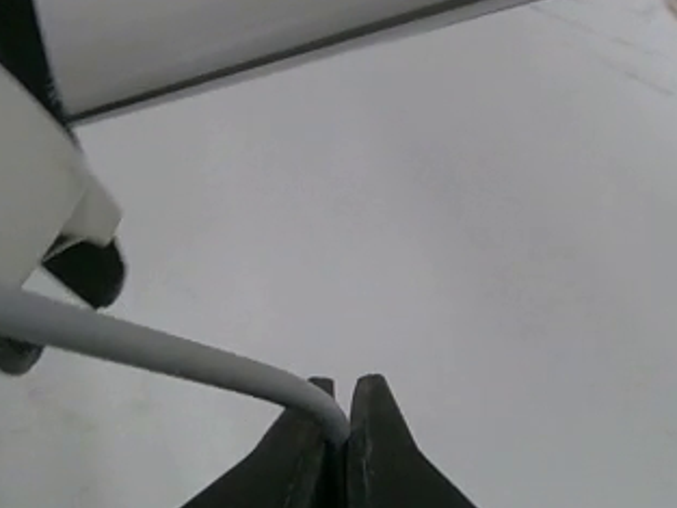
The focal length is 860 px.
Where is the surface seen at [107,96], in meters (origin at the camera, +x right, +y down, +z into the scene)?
(-0.218, -0.149, 0.825)

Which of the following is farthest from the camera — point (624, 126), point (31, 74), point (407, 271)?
point (624, 126)

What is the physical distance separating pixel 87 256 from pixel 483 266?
18.92 inches

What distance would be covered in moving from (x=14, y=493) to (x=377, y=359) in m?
0.25

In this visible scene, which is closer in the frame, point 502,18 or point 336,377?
point 336,377

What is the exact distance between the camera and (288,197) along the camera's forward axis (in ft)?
2.20

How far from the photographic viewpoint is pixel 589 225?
0.62 m

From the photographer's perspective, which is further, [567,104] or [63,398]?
[567,104]

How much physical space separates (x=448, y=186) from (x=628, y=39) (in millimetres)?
224

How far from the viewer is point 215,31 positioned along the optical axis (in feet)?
2.66

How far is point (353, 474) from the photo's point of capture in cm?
10.0

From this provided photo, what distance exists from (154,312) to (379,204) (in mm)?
186

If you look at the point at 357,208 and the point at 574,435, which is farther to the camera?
the point at 357,208

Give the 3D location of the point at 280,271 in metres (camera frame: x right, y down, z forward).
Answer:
(-0.042, 0.013, 0.631)

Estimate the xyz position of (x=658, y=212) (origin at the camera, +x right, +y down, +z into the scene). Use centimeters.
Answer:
(23.8, -3.0, 62.5)

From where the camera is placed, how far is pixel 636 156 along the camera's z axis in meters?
0.66

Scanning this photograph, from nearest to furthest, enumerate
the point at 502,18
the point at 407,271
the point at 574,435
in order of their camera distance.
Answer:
the point at 574,435 < the point at 407,271 < the point at 502,18

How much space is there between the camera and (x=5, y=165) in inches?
3.50

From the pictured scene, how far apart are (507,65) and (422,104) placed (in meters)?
0.08

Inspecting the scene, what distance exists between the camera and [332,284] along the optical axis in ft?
2.03

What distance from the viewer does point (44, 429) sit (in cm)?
57.7

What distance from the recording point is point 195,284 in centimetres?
63.3

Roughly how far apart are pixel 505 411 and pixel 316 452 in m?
0.46
